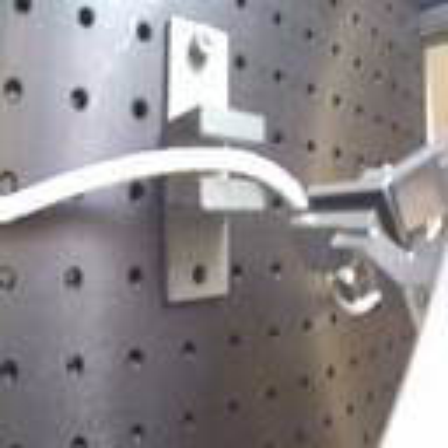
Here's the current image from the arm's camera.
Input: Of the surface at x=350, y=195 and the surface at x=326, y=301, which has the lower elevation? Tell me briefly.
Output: It's the surface at x=326, y=301.
